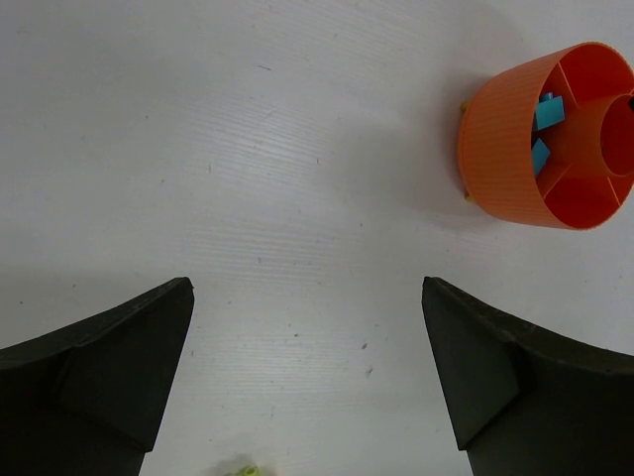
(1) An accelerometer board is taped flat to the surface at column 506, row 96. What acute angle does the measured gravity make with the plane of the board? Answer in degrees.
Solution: 3
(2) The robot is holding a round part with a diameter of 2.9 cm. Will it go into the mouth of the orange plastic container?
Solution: yes
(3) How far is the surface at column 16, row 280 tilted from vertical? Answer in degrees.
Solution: 90
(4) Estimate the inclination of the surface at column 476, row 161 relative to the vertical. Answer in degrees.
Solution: 3
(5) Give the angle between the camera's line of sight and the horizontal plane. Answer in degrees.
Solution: 66
